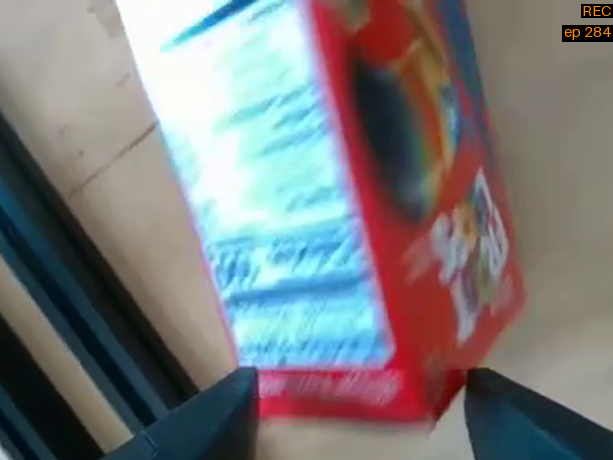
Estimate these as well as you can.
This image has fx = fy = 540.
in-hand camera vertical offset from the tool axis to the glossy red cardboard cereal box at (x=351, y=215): up: 4 cm
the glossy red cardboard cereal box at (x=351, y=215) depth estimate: 9 cm
